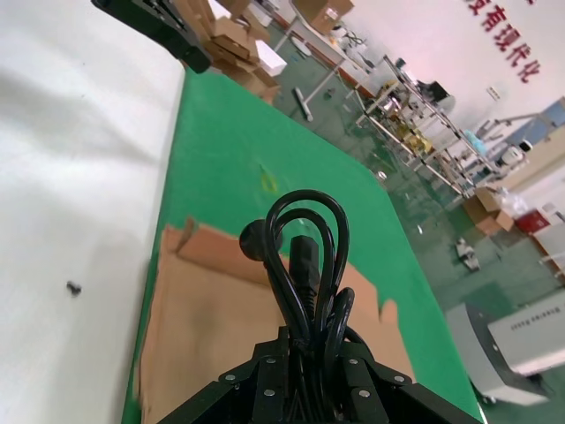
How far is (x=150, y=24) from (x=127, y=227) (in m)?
0.203

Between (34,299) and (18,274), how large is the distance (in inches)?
0.97

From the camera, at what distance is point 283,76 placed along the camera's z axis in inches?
145.40

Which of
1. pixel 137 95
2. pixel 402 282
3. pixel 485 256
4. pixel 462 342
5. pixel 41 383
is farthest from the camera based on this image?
pixel 485 256

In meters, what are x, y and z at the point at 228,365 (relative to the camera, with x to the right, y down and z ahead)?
(-0.055, 0.148, 0.336)

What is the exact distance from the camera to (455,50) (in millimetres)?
4861

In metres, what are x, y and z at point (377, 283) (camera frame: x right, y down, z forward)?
(0.167, 0.125, 0.620)

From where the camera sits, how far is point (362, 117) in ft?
15.025

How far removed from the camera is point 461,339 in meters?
2.045

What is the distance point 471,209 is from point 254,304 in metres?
5.411

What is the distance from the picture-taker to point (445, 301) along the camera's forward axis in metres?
2.790

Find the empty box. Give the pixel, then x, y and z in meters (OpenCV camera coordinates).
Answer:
(204, 310), at (-0.082, 0.099, 0.355)

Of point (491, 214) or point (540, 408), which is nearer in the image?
point (540, 408)

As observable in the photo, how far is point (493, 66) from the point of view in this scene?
16.316ft

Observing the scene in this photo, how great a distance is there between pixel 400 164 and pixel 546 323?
2.783 metres

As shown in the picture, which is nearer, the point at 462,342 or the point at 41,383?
the point at 41,383

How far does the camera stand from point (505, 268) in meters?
4.425

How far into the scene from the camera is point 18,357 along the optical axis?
9.57 inches
